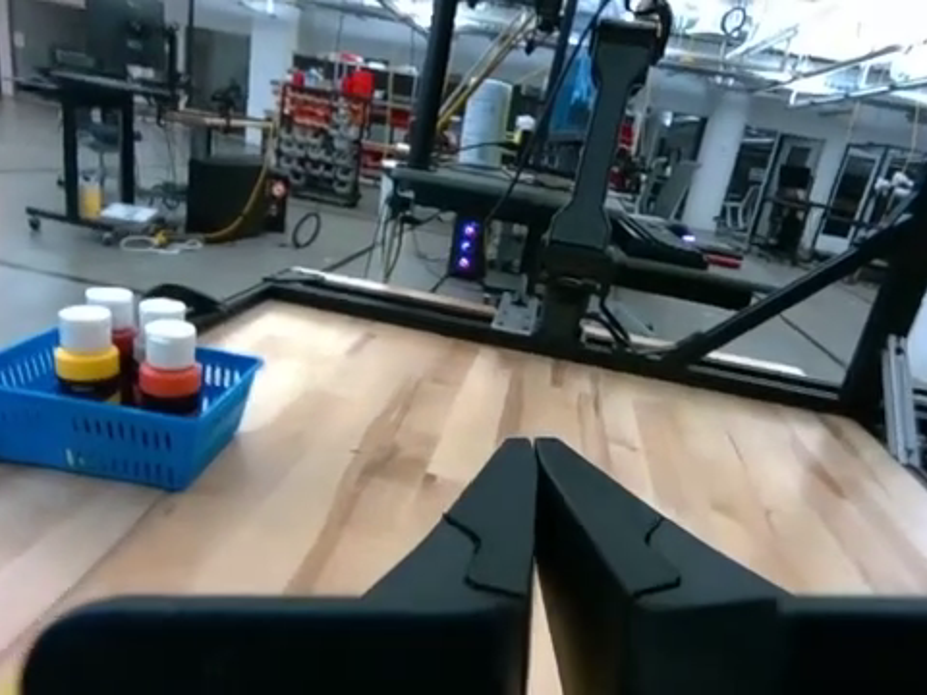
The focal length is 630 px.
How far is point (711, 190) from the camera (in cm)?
490.9
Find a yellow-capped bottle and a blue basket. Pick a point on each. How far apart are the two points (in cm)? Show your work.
Yellow-capped bottle: at (87, 354), depth ≈ 36.6 cm
Blue basket: at (39, 427), depth ≈ 36.5 cm
Difference in the image plane ≈ 5.2 cm
Depth difference = 36.6 - 36.5 = 0.1 cm
Distance = √(difference in the image plane² + depth difference²) = √(5.2² + 0.1²) = 5.2 cm
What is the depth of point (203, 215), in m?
4.348
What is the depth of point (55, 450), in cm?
37.4
